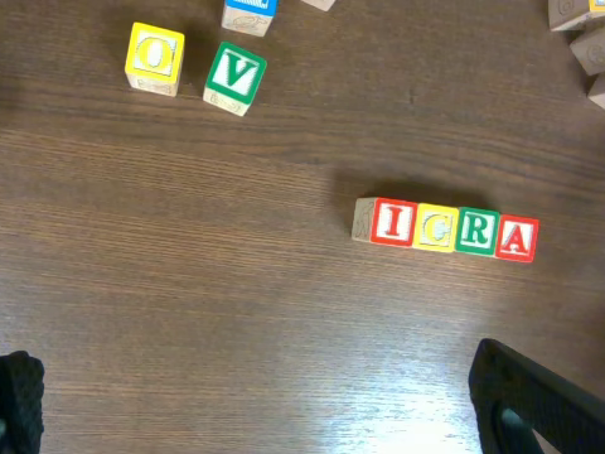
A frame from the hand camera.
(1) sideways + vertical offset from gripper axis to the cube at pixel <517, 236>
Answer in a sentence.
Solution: The gripper should go 18.8 cm right and 5.6 cm down.
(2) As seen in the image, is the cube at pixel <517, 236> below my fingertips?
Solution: No.
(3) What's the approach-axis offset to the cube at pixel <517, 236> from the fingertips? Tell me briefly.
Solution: 17.7 cm or so.
